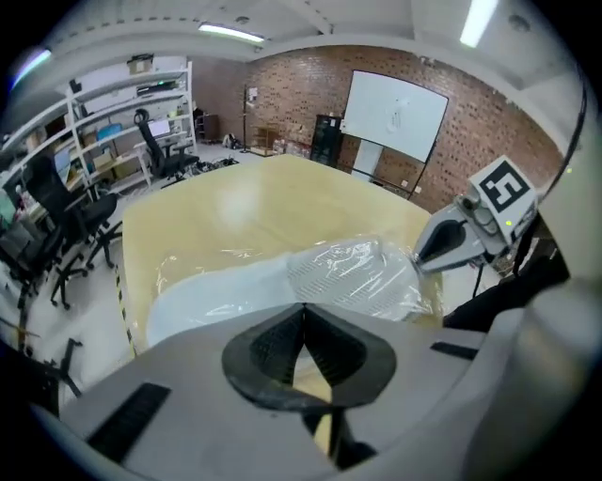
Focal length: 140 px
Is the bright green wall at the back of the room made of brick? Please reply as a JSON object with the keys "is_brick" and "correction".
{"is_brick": true, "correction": "The brick wall is reddish-brown, not bright green."}
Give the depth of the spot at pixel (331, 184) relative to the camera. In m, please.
0.376 m
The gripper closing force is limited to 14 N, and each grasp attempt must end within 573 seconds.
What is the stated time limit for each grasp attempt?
573 seconds
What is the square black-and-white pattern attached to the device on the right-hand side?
A fiducial marker
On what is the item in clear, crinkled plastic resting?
On the pale yellow table
